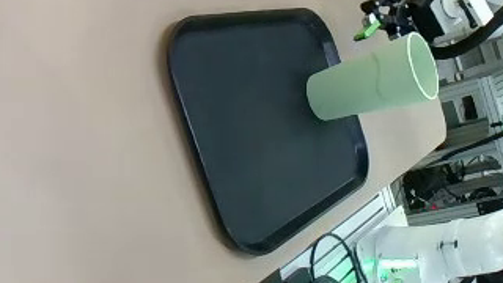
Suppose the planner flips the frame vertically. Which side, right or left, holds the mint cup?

right

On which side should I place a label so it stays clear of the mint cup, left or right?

left

